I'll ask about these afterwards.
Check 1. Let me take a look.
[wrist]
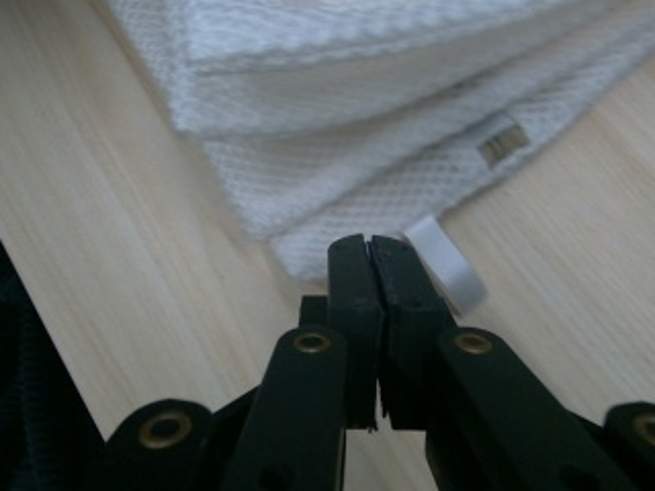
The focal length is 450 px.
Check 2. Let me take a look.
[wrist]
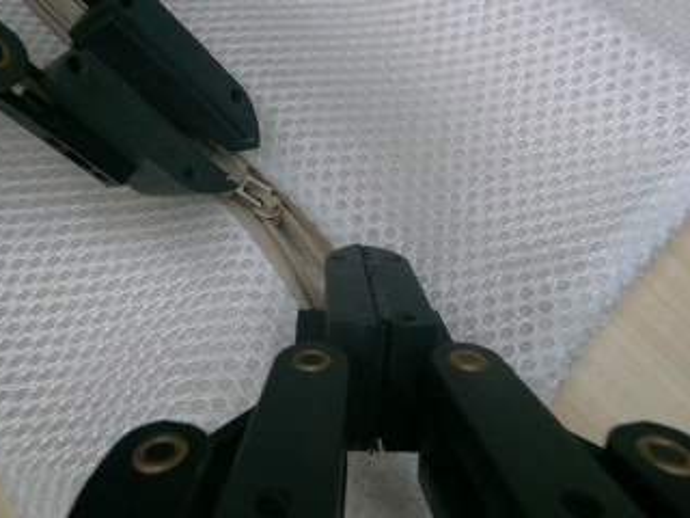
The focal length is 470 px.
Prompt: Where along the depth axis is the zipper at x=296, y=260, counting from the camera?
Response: Looks like 0.11 m.

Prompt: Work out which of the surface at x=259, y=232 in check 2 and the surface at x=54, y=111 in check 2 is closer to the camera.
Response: Going with the surface at x=54, y=111 in check 2.

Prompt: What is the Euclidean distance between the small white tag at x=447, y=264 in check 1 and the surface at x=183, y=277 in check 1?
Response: Roughly 0.09 m.

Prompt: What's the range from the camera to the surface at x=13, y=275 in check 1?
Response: 0.16 m.

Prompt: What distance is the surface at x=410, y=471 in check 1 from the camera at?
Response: The depth is 0.13 m.

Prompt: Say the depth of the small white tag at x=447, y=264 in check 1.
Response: Approximately 0.14 m.

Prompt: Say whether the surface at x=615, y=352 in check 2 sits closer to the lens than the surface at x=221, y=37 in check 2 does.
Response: yep

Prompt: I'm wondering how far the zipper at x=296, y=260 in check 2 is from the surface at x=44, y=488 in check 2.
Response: The distance is about 0.08 m.

